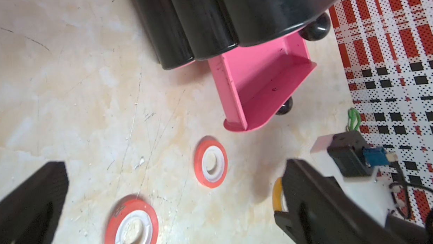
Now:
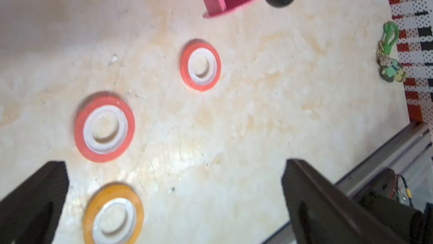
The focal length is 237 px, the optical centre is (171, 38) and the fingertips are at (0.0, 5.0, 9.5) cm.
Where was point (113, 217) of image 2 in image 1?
out of view
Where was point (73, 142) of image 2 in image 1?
out of view
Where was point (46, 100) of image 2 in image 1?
[84, 207]
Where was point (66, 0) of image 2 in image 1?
[106, 108]
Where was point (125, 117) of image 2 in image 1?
[150, 221]
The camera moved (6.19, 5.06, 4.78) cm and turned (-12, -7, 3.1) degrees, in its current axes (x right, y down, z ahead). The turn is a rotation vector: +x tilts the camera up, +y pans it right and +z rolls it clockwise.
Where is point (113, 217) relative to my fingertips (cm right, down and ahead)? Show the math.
In image 1: out of view, so can't triangulate
Estimated depth ≈ 22.0 cm
Right of the camera ≈ -5.5 cm
Down from the camera ≈ 15.6 cm
From the fingertips = (right, down, depth) - fingertips = (-5.5, 15.6, 22.0) - (0.0, 5.0, 9.5) = (-5.5, 10.6, 12.5) cm
Is that point where the fingertips would close? no
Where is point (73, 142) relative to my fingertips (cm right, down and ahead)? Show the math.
In image 1: out of view, so can't triangulate
Estimated depth ≈ 21.0 cm
Right of the camera ≈ -8.7 cm
Down from the camera ≈ 8.6 cm
From the fingertips = (right, down, depth) - fingertips = (-8.7, 8.6, 21.0) - (0.0, 5.0, 9.5) = (-8.7, 3.6, 11.5) cm
Is that point where the fingertips would close? no
